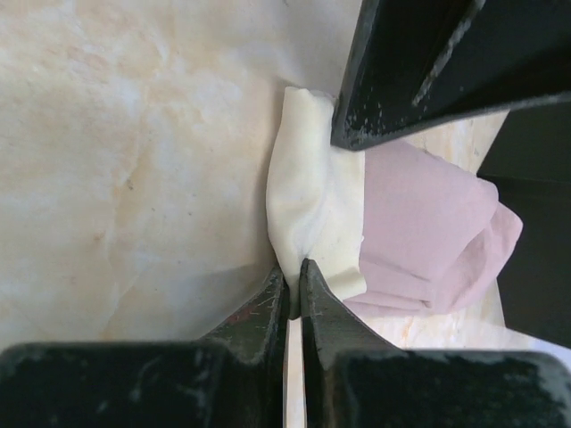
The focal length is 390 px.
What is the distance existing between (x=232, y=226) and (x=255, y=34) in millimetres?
64

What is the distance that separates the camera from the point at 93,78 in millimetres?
97

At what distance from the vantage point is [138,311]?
0.115 metres

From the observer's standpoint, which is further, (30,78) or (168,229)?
(168,229)

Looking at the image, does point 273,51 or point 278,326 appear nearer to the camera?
point 278,326

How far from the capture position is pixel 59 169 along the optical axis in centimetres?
9.5

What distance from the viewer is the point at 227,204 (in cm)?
13.1

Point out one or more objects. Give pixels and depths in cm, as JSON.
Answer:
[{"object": "cream cloth", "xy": [308, 192], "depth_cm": 13.7}]

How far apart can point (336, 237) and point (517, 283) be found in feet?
0.925

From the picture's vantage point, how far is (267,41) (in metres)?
0.131

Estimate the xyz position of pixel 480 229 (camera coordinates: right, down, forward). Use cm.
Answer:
(11.9, 1.0, 22.8)

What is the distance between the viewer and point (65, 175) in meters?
0.097

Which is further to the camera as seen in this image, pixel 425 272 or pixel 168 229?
pixel 425 272

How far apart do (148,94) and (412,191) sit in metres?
0.132

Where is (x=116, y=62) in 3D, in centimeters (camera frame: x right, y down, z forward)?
(-4.3, -3.9, 10.0)

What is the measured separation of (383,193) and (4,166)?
140 millimetres

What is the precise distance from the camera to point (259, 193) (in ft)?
0.458

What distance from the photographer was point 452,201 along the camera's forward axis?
0.207 m
